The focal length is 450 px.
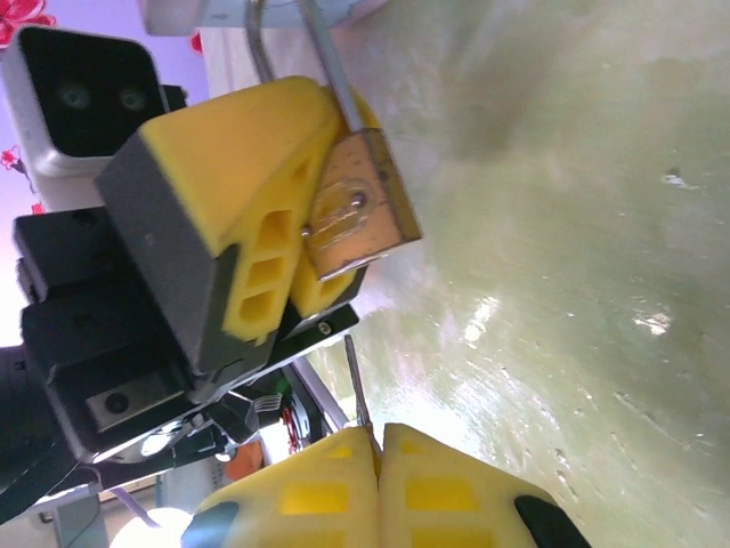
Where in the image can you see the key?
(356, 380)

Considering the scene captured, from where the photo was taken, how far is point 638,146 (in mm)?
81

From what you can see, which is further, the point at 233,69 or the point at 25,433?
the point at 233,69

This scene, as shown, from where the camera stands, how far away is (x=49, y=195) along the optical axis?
14.7 cm

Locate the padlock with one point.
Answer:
(363, 217)

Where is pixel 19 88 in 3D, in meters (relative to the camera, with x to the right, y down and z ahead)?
(-0.107, -0.057, 0.135)

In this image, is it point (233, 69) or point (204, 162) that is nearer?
point (204, 162)

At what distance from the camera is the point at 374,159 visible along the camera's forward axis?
9.1 centimetres

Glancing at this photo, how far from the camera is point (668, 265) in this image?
3.18 inches

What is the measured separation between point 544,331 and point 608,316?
20 mm

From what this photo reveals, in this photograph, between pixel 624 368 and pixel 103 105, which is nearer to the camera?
pixel 624 368

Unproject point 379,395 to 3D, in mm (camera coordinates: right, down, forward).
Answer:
(6, 62, 229)

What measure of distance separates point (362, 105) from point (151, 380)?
3.71 inches

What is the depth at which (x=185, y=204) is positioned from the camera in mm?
91

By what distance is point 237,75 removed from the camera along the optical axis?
389 mm

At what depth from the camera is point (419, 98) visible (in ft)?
0.470

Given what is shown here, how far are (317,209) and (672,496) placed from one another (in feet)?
0.312

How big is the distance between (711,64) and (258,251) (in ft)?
0.288

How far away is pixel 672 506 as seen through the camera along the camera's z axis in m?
0.089
